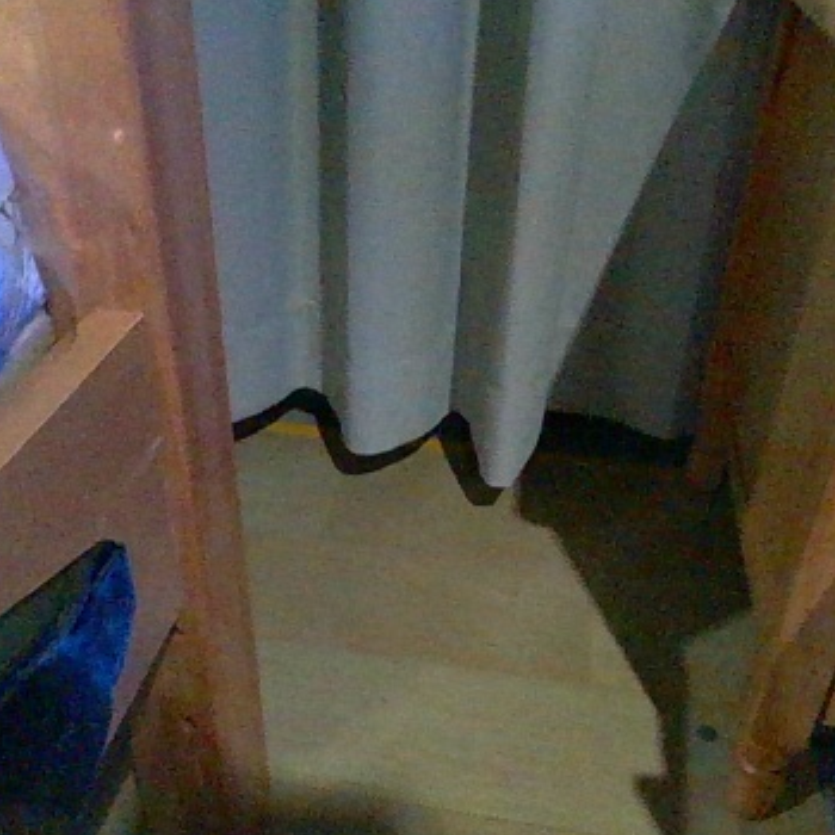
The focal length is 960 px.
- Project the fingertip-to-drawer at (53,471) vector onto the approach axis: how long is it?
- Around 18.4 centimetres forward.
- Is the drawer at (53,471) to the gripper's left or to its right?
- Confirmed: left.
